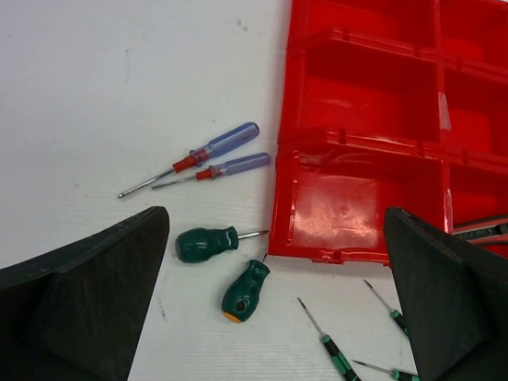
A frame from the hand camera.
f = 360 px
1. If the image were mistakenly rotated a full 360 degrees, which side of centre would the slim screwdriver seen at x=406, y=377 land on, right or left?
right
2. When the round green knob-handled screwdriver seen at x=197, y=244 is pulled away from the slim screwdriver seen at x=406, y=377, which side of the round green knob-handled screwdriver seen at x=197, y=244 goes first, left or right?
left
